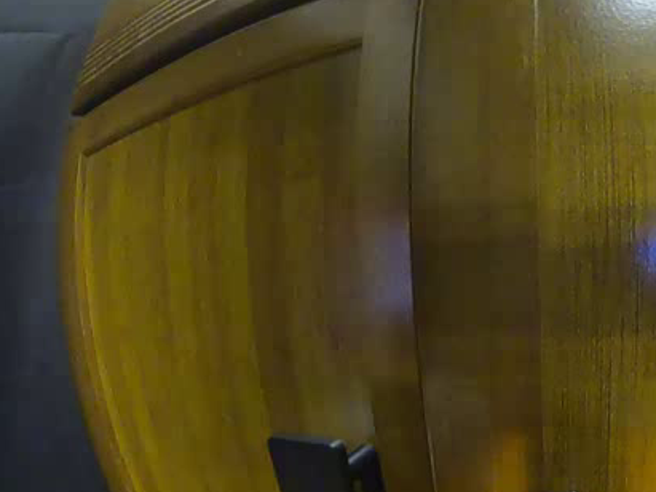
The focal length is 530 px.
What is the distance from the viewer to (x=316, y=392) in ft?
0.531

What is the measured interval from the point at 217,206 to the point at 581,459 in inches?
6.15

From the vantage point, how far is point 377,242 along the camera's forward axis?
147 mm

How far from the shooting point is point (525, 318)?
125 millimetres

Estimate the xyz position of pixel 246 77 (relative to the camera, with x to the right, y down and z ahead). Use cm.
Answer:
(-3.6, -7.1, 18.2)

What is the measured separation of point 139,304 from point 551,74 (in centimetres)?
19.0

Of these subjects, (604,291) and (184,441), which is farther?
(184,441)

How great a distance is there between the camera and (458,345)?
0.134 metres

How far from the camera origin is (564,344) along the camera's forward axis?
0.395 ft

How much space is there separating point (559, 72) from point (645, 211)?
0.050 metres

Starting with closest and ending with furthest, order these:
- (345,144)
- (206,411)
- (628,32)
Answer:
(628,32), (345,144), (206,411)

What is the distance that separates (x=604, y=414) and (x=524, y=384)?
24 millimetres

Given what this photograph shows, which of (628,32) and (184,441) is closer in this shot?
(628,32)

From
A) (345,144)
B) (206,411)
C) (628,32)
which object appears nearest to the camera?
(628,32)

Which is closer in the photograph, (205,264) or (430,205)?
(430,205)

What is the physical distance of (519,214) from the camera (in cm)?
12.7

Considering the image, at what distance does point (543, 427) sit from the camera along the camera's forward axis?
0.122m

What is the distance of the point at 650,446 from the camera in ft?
0.348

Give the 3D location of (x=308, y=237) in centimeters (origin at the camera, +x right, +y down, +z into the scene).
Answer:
(-0.6, -0.3, 16.1)

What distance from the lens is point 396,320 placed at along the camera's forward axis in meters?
0.143

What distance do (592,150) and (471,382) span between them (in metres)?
0.079

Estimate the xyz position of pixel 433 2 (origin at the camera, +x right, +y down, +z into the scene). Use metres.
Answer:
(0.021, -0.087, 0.142)

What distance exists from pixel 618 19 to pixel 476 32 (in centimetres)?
4.0
